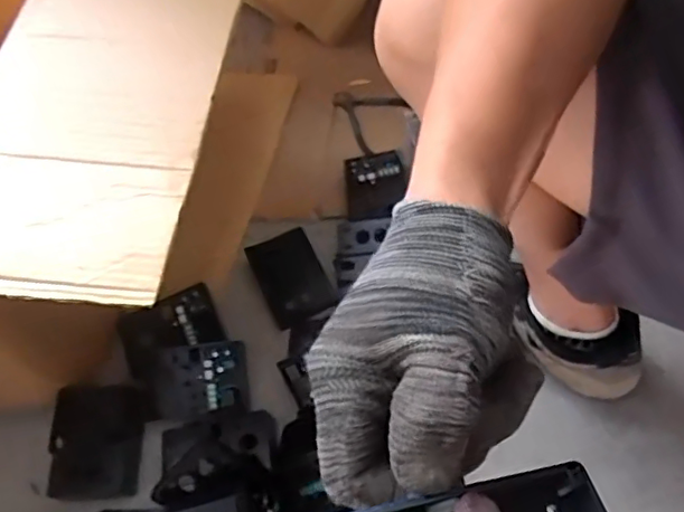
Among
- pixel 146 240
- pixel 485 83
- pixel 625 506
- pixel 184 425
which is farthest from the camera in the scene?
pixel 184 425

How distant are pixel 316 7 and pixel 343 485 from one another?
0.890 meters

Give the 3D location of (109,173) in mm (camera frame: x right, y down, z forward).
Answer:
(-202, -72, 562)

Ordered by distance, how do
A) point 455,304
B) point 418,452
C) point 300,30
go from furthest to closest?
point 300,30 → point 455,304 → point 418,452

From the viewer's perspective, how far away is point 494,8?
0.308 meters

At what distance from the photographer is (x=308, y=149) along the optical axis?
0.962m

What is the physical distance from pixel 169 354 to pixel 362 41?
572mm

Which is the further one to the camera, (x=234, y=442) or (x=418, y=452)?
(x=234, y=442)

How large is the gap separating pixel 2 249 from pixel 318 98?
0.570 m

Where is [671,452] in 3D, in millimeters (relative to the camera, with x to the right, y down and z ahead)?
(361, 215, 675)

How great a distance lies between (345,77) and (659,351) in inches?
23.96

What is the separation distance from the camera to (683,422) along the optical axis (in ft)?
2.242

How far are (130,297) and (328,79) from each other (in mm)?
605

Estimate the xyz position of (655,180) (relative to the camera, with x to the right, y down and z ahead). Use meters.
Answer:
(0.213, -0.051, 0.415)

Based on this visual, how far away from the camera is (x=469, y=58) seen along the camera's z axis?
30.0 centimetres

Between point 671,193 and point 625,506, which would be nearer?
point 671,193

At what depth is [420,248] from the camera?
10.02 inches

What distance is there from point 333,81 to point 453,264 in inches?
31.69

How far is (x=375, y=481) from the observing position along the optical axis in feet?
0.787

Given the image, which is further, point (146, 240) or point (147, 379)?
point (147, 379)

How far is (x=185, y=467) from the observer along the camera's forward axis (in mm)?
680

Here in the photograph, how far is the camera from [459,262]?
0.248 metres

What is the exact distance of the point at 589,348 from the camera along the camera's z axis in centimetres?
65.5
